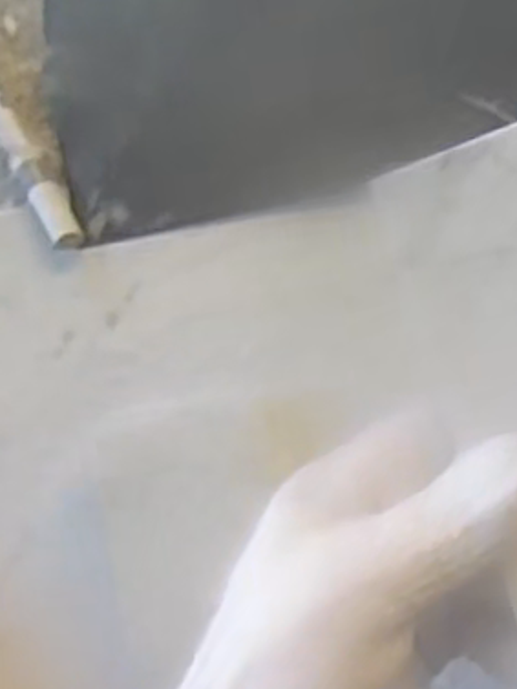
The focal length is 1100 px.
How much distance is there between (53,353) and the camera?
0.526m

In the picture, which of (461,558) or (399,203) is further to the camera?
(399,203)

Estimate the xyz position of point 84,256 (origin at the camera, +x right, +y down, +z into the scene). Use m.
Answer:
(-0.079, -0.039, 0.532)

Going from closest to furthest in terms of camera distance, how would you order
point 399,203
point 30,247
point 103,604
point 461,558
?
point 461,558 < point 399,203 < point 103,604 < point 30,247

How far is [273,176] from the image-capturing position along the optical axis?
52.8cm

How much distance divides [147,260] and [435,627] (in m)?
0.262

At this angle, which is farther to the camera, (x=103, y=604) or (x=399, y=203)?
(x=103, y=604)

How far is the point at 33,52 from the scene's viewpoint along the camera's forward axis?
22.86 inches

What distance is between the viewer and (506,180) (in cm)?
30.4

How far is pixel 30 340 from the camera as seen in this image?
52.8cm

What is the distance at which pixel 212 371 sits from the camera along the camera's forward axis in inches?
20.30

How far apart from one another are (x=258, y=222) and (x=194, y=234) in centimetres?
3.0

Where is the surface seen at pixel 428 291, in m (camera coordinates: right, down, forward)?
(0.047, -0.014, 0.307)

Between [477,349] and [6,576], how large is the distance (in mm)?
292

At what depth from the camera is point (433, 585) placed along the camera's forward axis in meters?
0.278

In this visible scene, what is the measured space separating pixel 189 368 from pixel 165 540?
0.085 m

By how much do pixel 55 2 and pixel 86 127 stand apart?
66mm

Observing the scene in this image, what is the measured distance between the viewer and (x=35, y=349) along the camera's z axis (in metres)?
0.527

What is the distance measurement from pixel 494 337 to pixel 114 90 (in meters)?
0.296

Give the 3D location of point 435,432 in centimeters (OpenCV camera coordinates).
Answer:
(4.9, 2.4, 30.2)

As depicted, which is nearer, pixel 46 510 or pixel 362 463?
pixel 362 463

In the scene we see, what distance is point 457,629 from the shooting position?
324mm

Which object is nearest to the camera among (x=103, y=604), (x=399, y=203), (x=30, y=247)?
(x=399, y=203)
